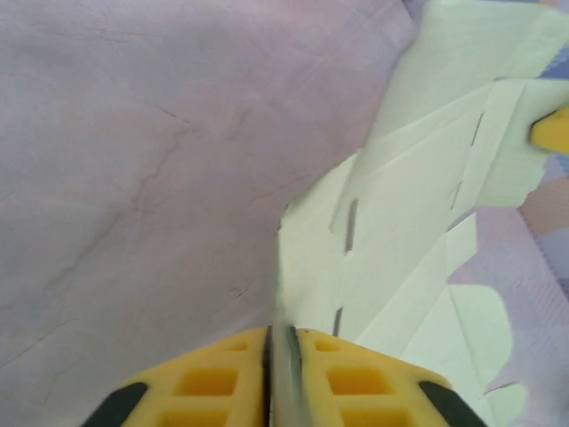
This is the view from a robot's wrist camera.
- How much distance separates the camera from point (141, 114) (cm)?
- 19.8 centimetres.
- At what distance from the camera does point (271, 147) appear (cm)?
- 25.8 centimetres.
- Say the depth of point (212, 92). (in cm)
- 24.1 centimetres.
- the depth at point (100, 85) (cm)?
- 18.8 centimetres.
